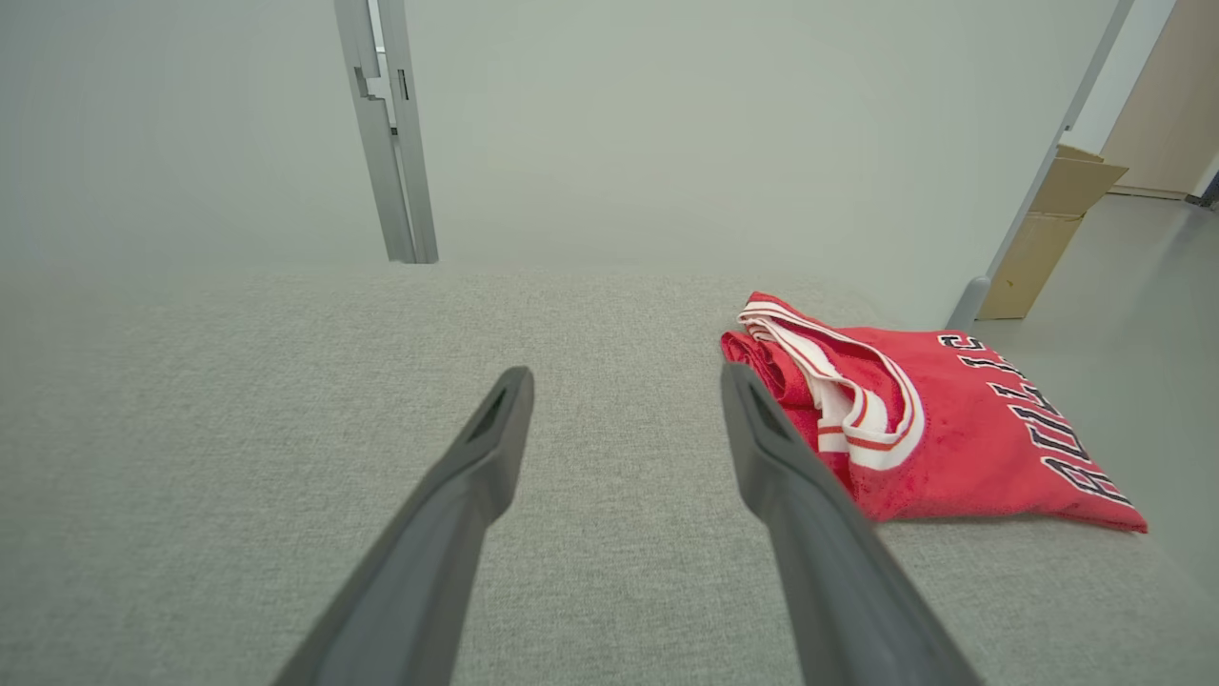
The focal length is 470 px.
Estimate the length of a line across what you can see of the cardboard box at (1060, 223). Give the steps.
Physical span ~ 44.8 cm
Opposite edges: (1013, 318), (1094, 155)
Span in pixels = sqrt((1094 - 1013)**2 + (318 - 155)**2) = 182 px
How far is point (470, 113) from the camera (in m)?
0.63
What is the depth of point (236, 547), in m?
0.18
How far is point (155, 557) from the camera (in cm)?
17.9
